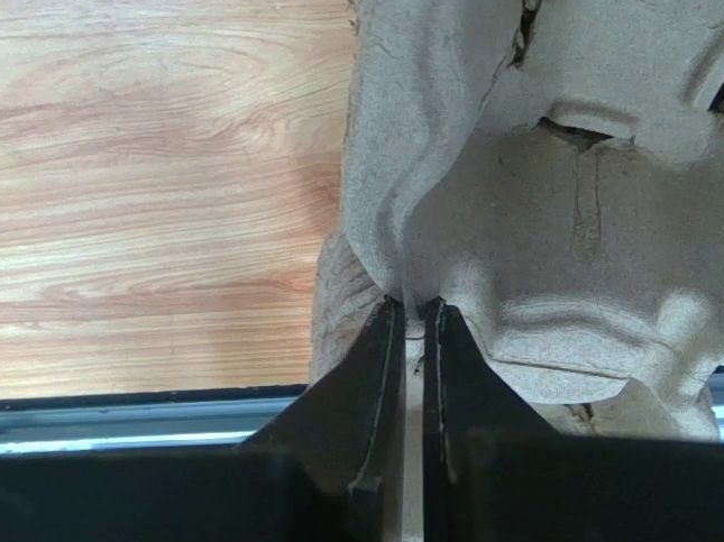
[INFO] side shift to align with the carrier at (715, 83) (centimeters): 7.2 to the right
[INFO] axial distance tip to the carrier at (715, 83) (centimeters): 5.2
